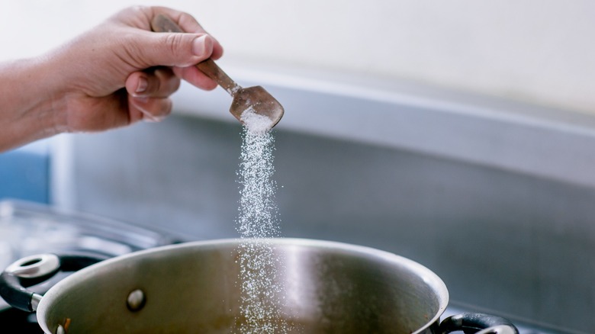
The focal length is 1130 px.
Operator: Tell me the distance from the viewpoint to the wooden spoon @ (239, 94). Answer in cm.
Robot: 84.7
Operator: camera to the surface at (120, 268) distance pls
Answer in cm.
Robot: 81.1
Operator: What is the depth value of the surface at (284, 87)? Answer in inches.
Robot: 41.7
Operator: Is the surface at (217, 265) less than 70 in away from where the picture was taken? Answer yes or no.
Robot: Yes
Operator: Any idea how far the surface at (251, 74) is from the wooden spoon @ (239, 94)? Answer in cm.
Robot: 25.2
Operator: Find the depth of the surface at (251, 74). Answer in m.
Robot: 1.097
